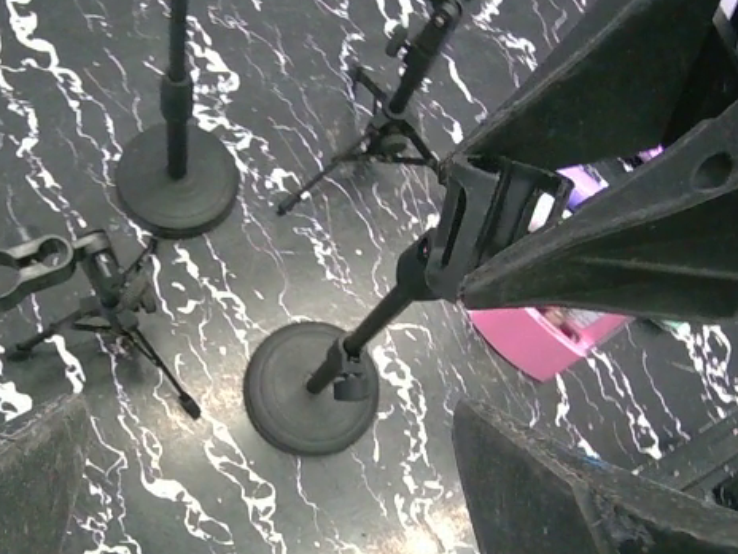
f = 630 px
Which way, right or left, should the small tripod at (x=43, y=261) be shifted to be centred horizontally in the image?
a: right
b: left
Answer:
a: right
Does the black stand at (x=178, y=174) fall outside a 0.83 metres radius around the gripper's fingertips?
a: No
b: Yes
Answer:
a: No
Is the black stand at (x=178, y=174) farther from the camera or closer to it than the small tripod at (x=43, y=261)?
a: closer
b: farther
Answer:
b: farther
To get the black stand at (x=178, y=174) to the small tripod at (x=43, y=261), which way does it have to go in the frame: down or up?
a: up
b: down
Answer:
b: down
